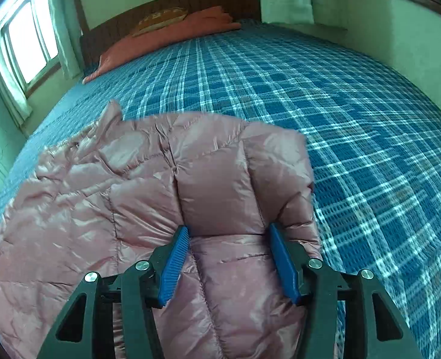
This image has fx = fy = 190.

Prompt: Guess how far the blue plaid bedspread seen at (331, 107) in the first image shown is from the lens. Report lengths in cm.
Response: I'd say 20.5 centimetres.

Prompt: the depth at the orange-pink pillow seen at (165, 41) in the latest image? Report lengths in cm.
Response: I'd say 76.4 centimetres.

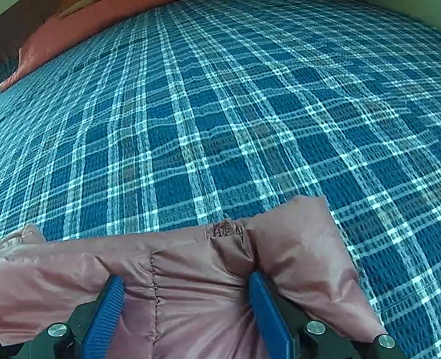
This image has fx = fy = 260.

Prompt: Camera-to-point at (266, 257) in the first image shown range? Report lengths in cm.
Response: 10.6 centimetres from the camera.

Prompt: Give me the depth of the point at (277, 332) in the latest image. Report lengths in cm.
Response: It's roughly 7.1 centimetres from the lens.

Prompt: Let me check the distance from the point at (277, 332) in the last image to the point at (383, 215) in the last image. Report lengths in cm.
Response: The distance is about 9.7 centimetres.

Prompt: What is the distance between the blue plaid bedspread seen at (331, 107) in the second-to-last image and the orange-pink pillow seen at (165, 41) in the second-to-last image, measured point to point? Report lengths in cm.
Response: roughly 96.1 centimetres

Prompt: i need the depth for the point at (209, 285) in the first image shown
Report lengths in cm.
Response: Depth: 10.0 centimetres.

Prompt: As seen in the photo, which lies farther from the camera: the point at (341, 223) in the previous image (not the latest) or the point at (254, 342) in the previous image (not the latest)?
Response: The point at (341, 223) in the previous image (not the latest) sits farther back.

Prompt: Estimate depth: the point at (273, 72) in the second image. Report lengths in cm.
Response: 24.5 centimetres or so.

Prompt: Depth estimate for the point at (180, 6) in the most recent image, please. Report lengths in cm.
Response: Estimated at 65.7 centimetres.

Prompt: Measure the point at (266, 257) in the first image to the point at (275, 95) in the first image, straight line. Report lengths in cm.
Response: About 22.0 centimetres apart.

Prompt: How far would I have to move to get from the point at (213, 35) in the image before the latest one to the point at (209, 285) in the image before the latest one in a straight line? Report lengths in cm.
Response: ~101.5 centimetres

